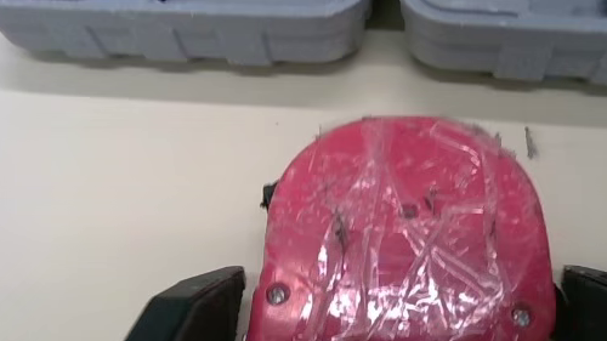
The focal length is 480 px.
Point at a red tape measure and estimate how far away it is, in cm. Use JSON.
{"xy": [398, 245], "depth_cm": 8.9}
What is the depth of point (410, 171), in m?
0.097
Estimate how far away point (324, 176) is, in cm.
9.8
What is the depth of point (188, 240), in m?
0.119
